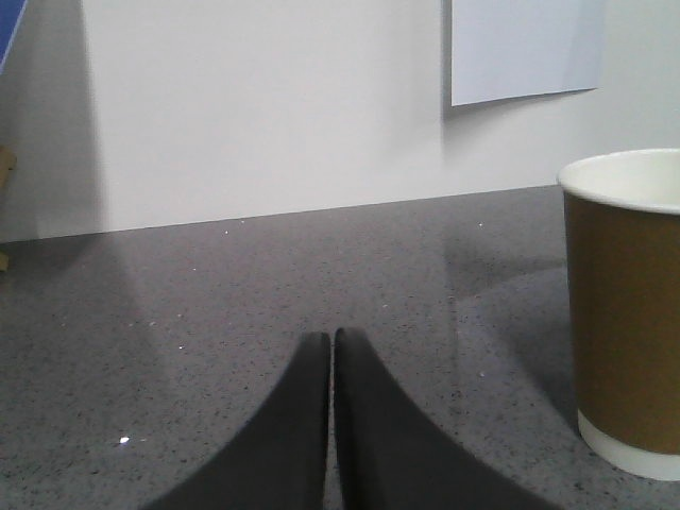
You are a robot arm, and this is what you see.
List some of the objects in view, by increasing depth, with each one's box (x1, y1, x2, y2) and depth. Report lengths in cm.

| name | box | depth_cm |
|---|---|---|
| brown paper cup | [558, 149, 680, 480] | 19.4 |
| white paper sheet | [452, 0, 606, 105] | 56.1 |

